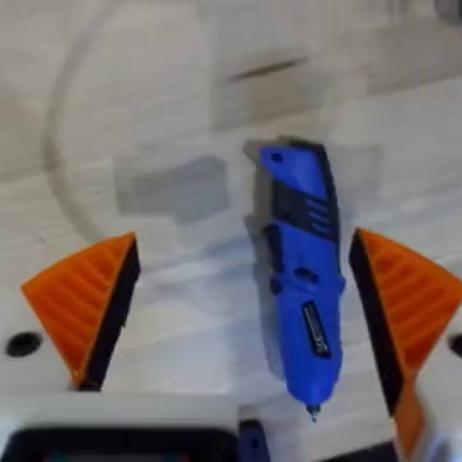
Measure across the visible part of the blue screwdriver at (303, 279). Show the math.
True size ≈ 4.9 cm
Endpoints: (271, 283), (342, 276)
Size in the image = sqrt((342 - 271)^2 + (283 - 276)^2) = 71 px
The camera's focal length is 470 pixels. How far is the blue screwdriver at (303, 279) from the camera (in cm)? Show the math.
Depth = focal length * true size / size in the image = 470 * 4.9 / 71 = 32.4 cm
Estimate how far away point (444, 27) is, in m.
0.330
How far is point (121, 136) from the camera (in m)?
0.314
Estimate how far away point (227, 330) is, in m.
0.368
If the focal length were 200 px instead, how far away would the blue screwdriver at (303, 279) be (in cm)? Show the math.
Depth = focal length * true size / size in the image = 200 * 4.9 / 71 = 13.8 cm
